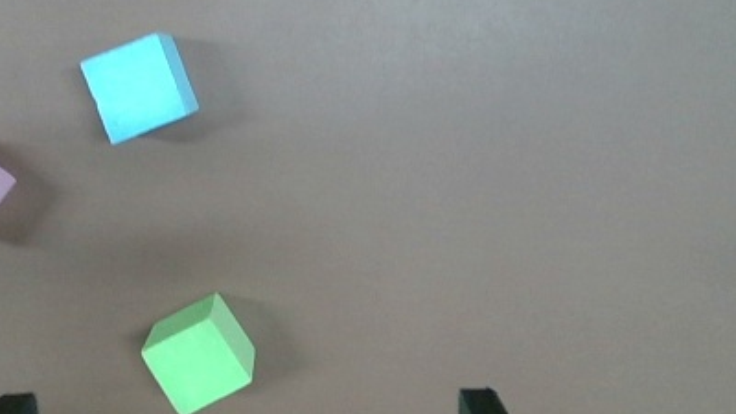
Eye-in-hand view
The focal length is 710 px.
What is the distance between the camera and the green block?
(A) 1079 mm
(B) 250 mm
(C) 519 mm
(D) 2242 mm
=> C
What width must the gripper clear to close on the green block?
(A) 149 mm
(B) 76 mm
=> B
